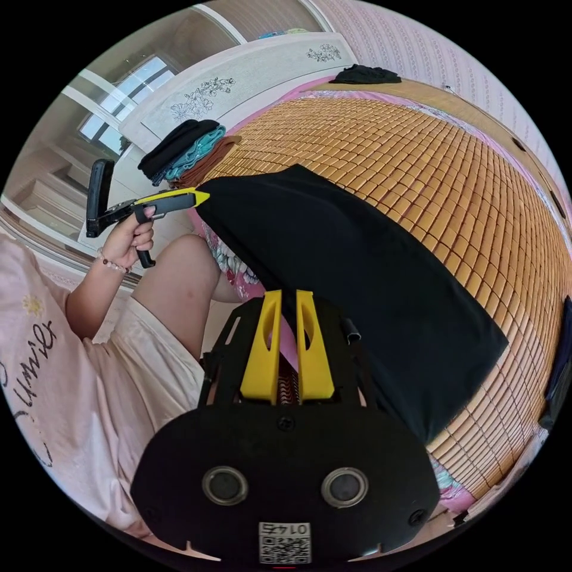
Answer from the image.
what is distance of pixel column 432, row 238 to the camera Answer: 8.7 in.
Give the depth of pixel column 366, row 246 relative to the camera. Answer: 10.1 in.
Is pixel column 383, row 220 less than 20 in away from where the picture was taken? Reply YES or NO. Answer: YES.
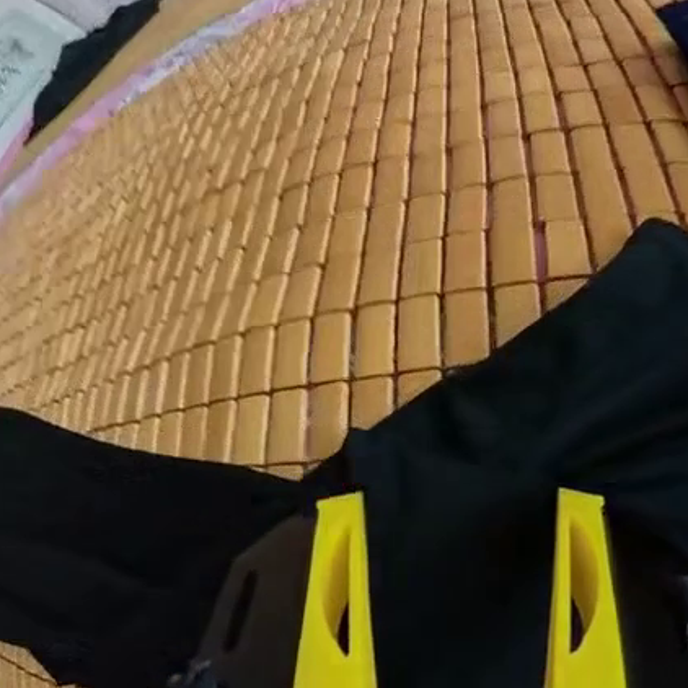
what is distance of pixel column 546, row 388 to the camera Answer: 8.1 in.
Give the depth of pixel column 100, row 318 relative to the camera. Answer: 19.2 in.
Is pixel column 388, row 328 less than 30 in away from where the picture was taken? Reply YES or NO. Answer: YES.
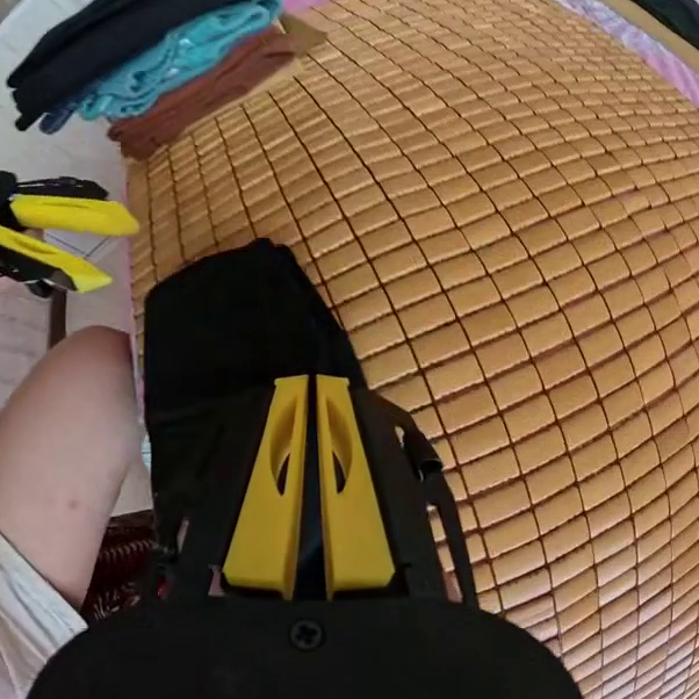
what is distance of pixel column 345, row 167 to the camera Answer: 14.1 in.
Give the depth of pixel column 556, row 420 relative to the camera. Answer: 10.0 in.
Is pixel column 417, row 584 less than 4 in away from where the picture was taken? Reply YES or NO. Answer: YES.
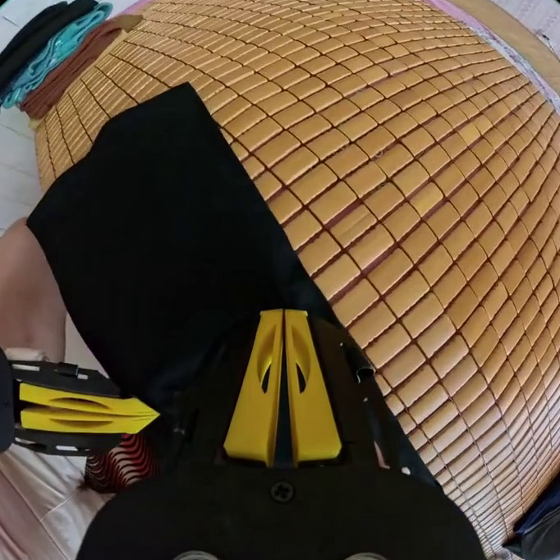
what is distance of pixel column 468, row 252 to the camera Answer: 7.5 in.
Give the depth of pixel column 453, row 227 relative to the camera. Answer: 7.6 in.
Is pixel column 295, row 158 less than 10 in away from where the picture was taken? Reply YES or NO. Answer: YES.
